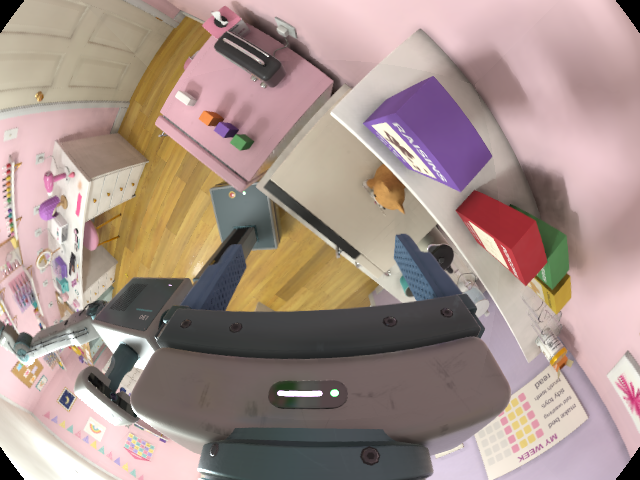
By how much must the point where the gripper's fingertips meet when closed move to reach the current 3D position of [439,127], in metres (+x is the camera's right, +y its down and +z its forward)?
(0.096, -0.098, -0.013)

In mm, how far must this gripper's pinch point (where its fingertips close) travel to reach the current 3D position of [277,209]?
1611

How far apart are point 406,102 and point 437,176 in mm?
85

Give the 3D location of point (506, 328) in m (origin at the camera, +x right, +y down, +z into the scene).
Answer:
(1.003, 0.476, 0.881)

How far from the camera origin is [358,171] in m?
0.583

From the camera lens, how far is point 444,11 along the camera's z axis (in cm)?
14.4

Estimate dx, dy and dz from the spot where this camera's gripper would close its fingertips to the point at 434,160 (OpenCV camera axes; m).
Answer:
(0.096, -0.074, 0.003)

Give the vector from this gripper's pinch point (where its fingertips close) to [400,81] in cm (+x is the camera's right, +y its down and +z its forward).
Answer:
(11.0, -22.3, 8.2)

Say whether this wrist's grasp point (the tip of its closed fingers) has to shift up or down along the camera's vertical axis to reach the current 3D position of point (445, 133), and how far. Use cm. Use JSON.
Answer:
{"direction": "up", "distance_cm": 9.4}

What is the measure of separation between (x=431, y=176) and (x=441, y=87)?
0.332 ft

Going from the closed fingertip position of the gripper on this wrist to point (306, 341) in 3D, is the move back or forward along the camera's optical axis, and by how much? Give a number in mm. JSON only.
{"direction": "back", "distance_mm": 100}

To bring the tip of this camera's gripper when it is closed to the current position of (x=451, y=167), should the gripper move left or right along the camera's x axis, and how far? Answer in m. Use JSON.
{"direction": "right", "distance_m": 0.111}

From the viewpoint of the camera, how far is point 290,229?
1.878 meters

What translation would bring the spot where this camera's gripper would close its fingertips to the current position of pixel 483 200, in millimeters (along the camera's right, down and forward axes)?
(244, -67, 114)

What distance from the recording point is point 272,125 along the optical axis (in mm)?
775

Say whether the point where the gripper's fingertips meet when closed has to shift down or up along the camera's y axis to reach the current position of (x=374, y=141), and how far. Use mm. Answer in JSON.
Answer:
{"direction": "up", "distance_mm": 141}

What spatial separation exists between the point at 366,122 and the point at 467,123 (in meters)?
0.132

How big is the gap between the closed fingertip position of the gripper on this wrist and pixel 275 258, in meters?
1.880

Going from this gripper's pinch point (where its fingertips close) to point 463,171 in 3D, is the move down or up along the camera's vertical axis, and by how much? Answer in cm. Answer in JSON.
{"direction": "up", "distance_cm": 6.7}

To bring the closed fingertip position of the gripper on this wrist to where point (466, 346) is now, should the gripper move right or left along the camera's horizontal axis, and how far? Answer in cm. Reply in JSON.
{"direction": "right", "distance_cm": 4.4}
